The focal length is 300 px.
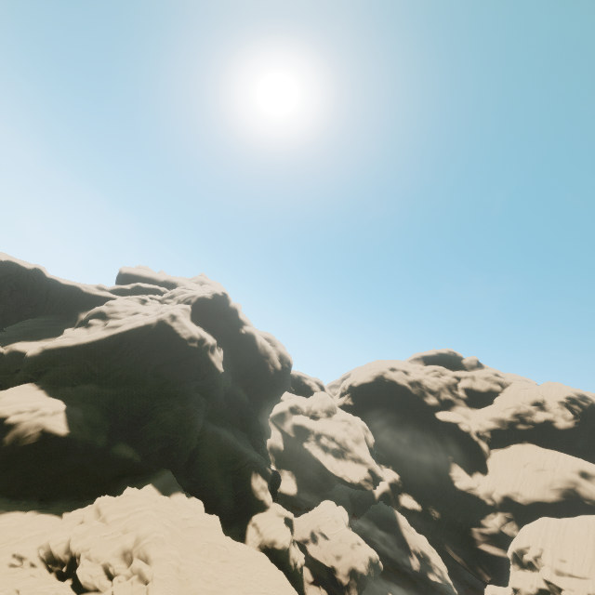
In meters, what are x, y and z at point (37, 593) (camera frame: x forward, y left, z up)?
(17.84, 15.59, -17.76)

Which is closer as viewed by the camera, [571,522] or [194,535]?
[194,535]

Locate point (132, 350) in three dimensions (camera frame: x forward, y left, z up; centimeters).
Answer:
(4341, 2408, -780)

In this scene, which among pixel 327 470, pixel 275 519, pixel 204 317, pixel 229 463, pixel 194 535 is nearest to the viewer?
pixel 194 535

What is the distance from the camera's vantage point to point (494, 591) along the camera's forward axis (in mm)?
56906

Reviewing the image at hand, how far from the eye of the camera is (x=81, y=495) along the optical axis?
30297 millimetres

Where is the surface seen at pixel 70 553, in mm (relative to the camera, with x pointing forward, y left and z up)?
(21344, 16308, -18376)

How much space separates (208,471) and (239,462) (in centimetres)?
635

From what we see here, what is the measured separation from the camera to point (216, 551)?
95.8 feet

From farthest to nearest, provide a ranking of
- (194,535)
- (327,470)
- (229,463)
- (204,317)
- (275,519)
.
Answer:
(327,470)
(204,317)
(229,463)
(275,519)
(194,535)

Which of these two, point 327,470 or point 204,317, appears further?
point 327,470

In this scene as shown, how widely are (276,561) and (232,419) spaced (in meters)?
24.3

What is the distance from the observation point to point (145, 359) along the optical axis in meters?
42.9

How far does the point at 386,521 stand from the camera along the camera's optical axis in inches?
2862

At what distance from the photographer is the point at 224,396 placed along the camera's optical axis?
55250mm

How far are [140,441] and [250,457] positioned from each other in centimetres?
1855

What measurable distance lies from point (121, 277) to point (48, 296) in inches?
819

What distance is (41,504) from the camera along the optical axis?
1069 inches

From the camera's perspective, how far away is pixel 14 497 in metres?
26.7

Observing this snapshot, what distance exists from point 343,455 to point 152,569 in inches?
2615

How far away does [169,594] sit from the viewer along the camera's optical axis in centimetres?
2017

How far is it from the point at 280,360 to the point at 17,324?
48.7m
